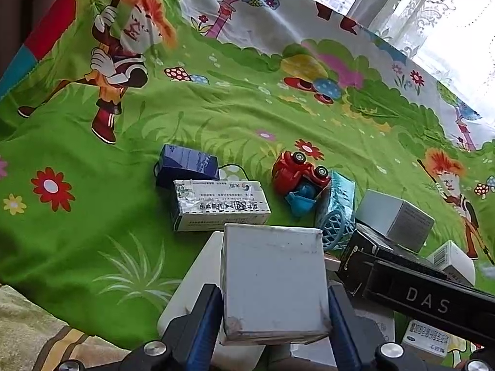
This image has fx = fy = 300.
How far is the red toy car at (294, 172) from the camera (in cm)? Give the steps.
Actual size ≈ 5.4 cm
Edge pixels: (272, 174), (328, 170)
Size in pixels = √((328 − 272)² + (174 − 170)²) = 56 px
Distance = focal length × actual size / size in pixels = 300 × 5.4 / 56 = 28.9 cm
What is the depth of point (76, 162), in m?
0.190
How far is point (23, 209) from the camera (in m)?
0.145
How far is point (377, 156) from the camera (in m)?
0.441
